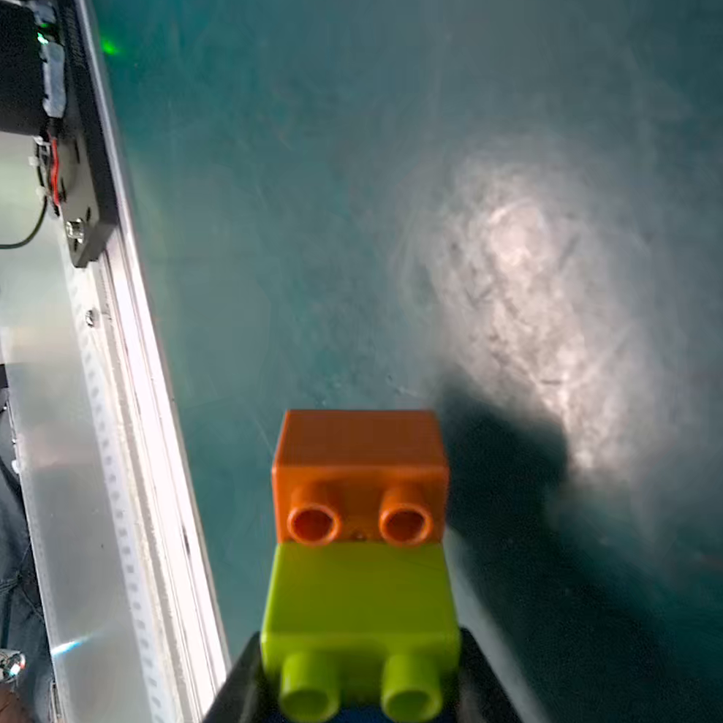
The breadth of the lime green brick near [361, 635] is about 3.1 centimetres.
